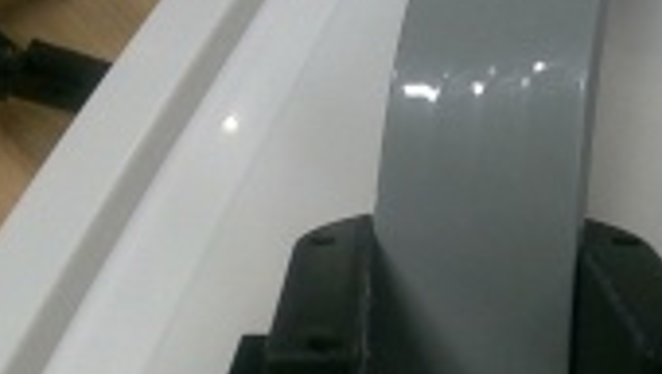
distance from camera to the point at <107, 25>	39 centimetres
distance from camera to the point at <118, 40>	39 centimetres
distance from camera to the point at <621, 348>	8 centimetres
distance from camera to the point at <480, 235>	10 centimetres
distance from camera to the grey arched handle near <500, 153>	10 centimetres
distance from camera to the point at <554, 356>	10 centimetres
